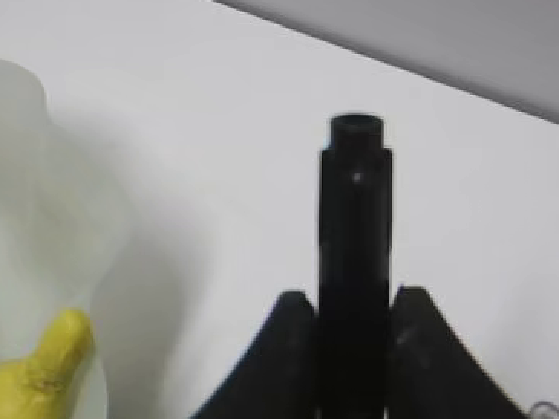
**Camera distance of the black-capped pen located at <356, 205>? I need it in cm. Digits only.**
10

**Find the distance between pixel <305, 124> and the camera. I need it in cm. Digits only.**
31

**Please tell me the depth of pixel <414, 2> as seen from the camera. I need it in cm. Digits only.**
29

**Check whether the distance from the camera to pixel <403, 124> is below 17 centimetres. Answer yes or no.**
no

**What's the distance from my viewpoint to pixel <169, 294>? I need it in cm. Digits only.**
28

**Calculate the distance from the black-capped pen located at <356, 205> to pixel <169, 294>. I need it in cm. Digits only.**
19

